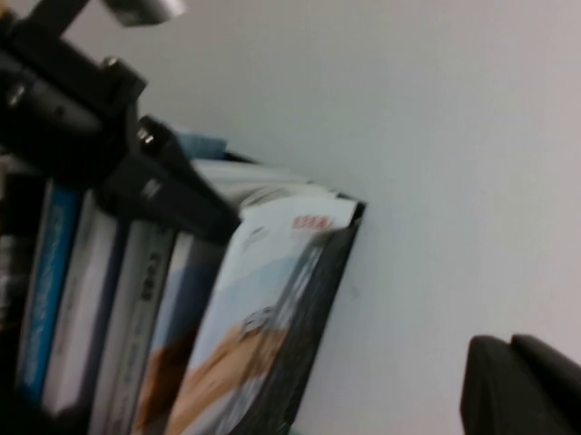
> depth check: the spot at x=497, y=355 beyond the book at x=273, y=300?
No
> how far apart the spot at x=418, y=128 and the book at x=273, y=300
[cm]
20.0
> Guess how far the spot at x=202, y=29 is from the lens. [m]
0.543
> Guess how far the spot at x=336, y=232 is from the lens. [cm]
46.3
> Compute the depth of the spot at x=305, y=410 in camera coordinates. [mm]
561
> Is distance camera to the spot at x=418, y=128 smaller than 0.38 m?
No
